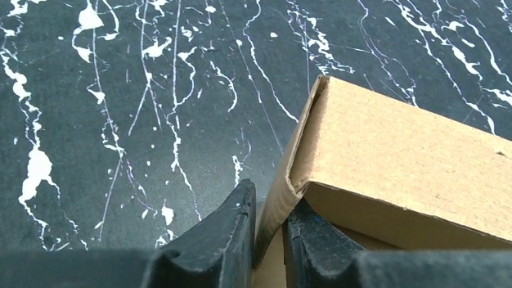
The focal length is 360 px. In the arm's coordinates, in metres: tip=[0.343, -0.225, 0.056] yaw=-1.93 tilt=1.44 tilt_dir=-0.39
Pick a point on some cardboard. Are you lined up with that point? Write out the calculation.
Cardboard: at (415, 180)
Going straight down, the gripper lands at: (267, 191)
Gap right in the image ≈ 0.034 m
Gap up in the image ≈ -0.018 m (measured in the arm's xy plane; from this camera angle, the point appears above the landing spot)
Image right, in the arm's axes = (cos(yaw), sin(yaw)) = (cos(-1.93), sin(-1.93)) = (-0.352, -0.936)
Image up, in the arm's axes = (-sin(yaw), cos(yaw)) = (0.936, -0.352)
Move = gap right * image right + gap up * image up = 0.034 * (-0.352, -0.936) + (-0.018) * (0.936, -0.352) = (-0.029, -0.025) m
Goal = tip + move = (0.343, -0.225) + (-0.029, -0.025) = (0.314, -0.250) m
Length of the move = sqrt((-0.029)^2 + (-0.025)^2) = 0.038 m
Lined up (within 0.02 m)? 0.038 >= 0.02, so no
